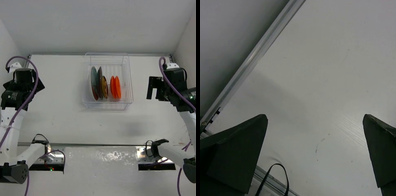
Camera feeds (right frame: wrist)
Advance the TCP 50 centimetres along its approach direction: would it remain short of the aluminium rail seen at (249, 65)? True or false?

false

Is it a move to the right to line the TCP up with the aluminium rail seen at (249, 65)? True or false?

false

